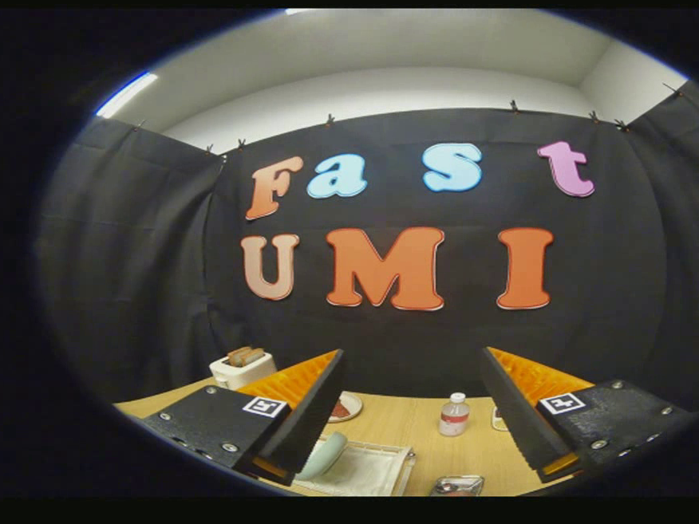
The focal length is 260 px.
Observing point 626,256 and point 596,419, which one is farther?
point 626,256

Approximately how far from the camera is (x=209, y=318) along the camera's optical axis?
0.989 meters

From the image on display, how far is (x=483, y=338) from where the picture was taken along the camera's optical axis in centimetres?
59.4

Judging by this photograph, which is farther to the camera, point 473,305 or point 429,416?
point 473,305

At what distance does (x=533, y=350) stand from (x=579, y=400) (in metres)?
0.677

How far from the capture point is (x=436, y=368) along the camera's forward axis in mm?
635

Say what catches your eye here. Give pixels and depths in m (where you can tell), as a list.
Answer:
- white toaster (246, 373): 0.619 m
- metal basket (456, 486)
- pale green plate (323, 454)
- light dish rack (368, 468)
- small plate (349, 403): 0.609 m
- wooden table (406, 427): 0.486 m

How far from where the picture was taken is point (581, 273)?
1.635ft

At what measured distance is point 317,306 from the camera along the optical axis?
0.786 metres

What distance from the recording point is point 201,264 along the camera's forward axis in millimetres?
997

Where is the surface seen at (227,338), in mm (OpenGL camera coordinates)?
(-513, -346, -948)

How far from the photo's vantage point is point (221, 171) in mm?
1027

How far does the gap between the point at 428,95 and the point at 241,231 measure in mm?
969

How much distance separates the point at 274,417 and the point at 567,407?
0.322 ft

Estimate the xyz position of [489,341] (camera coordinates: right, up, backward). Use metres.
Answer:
(0.359, -0.247, -0.588)

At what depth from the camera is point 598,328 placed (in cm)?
46.3

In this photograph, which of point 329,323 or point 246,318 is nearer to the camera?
point 329,323

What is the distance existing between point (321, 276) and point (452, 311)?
0.394 meters
